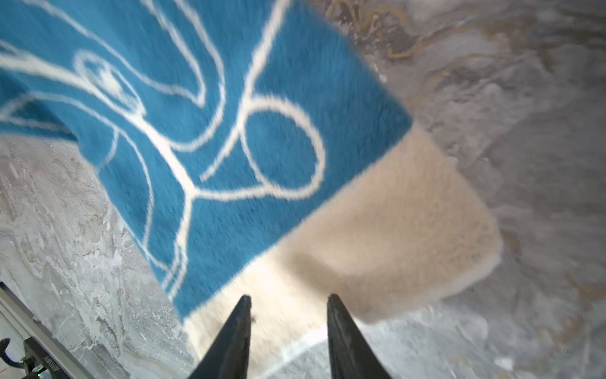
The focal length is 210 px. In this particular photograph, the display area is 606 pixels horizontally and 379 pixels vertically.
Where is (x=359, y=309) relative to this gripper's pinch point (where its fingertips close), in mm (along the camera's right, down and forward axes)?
(39, 12, 20)

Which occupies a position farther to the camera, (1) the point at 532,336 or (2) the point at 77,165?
(2) the point at 77,165

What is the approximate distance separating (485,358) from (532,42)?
123 millimetres

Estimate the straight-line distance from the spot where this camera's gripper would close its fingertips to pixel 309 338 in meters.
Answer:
0.051

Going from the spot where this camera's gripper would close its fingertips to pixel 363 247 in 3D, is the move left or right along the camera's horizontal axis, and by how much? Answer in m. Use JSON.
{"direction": "right", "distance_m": 0.039}

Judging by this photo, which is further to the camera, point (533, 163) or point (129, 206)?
point (129, 206)

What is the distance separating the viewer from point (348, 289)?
11.5cm

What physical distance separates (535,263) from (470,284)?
2.3 cm

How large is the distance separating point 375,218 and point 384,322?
54mm

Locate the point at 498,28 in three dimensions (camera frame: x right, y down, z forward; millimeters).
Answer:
(79, -56, 80)

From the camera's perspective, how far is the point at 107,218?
21.9 cm

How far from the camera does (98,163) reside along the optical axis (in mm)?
211

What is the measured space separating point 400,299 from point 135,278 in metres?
0.235

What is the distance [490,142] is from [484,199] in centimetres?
2.2

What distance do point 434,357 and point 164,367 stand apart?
238 millimetres

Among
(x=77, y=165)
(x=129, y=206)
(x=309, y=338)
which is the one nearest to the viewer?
(x=309, y=338)

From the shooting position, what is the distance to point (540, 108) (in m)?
0.078

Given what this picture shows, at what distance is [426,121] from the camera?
0.093m

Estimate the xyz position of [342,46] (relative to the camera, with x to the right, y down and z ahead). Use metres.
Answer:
(0.026, -0.063, 0.102)

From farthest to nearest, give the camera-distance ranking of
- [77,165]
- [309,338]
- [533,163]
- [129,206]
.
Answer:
[77,165] → [129,206] → [309,338] → [533,163]

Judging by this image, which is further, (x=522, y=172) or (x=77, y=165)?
(x=77, y=165)

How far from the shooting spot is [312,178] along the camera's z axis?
114 mm

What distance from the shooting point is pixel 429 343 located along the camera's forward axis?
105 millimetres

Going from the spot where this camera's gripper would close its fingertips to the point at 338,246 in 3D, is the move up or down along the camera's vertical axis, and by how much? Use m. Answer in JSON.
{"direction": "up", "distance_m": 0.020}

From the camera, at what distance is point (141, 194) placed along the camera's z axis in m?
0.182

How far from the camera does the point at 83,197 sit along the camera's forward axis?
0.773 feet

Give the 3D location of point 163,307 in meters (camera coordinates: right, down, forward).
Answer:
(-0.117, 0.106, 0.197)
